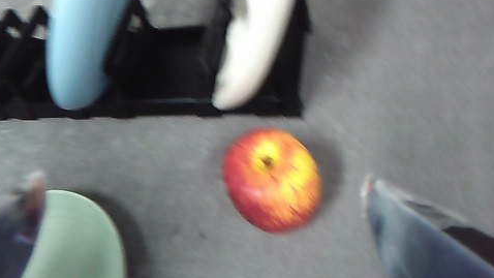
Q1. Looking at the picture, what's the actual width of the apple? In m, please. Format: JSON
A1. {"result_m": 0.066}

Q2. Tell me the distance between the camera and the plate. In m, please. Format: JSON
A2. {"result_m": 0.400}

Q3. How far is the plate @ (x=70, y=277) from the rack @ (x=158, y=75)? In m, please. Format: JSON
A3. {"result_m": 0.218}

